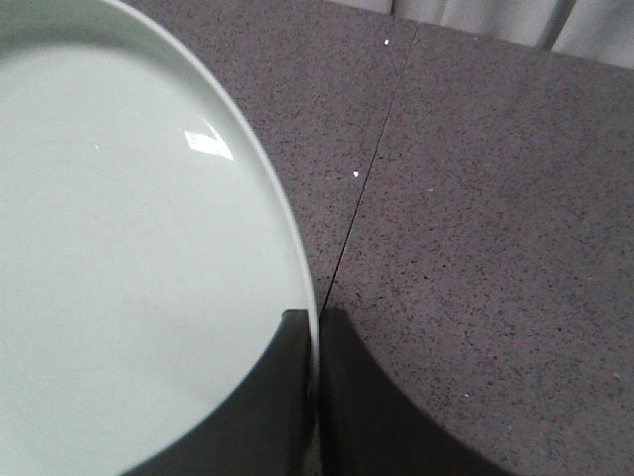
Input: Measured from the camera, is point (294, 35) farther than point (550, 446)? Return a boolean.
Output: true
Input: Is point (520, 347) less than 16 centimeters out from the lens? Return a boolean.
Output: false
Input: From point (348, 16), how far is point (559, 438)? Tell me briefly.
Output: Looks like 43.7 centimeters.
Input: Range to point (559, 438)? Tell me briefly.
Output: Roughly 28.3 centimeters from the viewpoint.
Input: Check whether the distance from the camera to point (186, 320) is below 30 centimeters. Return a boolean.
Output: true
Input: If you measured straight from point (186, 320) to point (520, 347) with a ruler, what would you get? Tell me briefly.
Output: About 24.9 centimeters apart.
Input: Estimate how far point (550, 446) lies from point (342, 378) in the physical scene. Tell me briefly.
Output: Around 25.5 centimeters, point to point.
